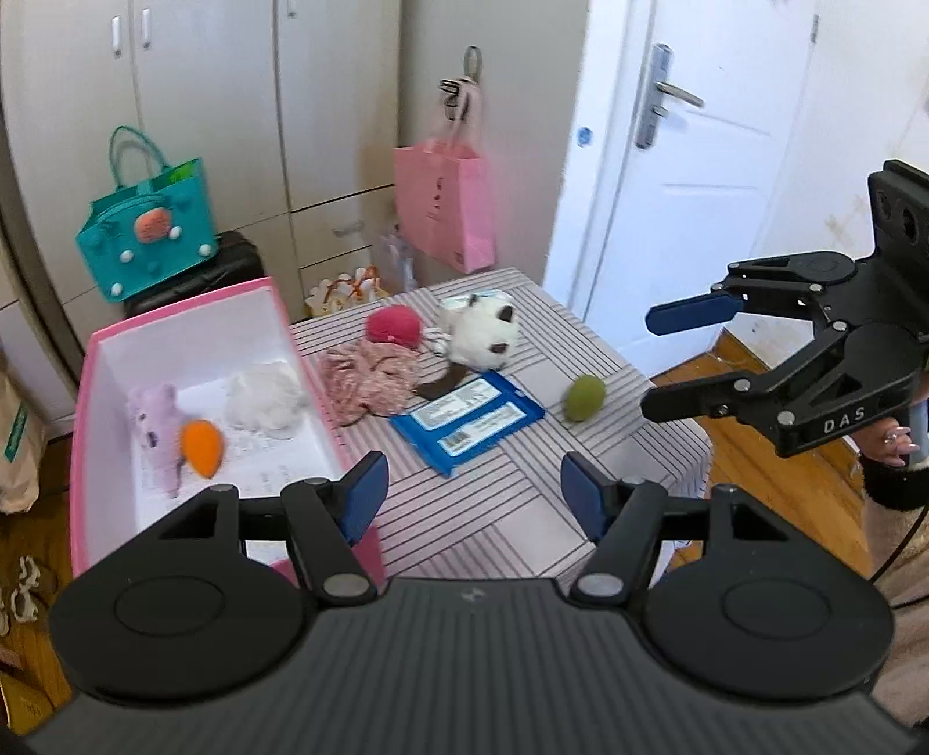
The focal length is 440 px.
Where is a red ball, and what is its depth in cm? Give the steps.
Position in the image: (393, 327)
Edge pixels: (366, 319), (422, 329)
Apparent size = sqrt((422 - 366)**2 + (329 - 319)**2) = 57 px
True size ~ 6.4 cm
Distance = focal length * true size / apparent size = 440 * 6.4 / 57 = 49.4 cm
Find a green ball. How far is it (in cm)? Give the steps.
Position in the image: (584, 396)
Edge pixels: (573, 422), (596, 376)
Apparent size = sqrt((596 - 573)**2 + (422 - 376)**2) = 51 px
True size ~ 5.1 cm
Distance = focal length * true size / apparent size = 440 * 5.1 / 51 = 44.0 cm
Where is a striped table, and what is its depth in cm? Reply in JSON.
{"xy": [523, 523], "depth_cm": 34.7}
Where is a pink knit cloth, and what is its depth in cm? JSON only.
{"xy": [366, 378], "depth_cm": 41.2}
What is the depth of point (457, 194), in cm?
85.7
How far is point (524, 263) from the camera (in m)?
0.891
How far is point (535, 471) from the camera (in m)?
0.388
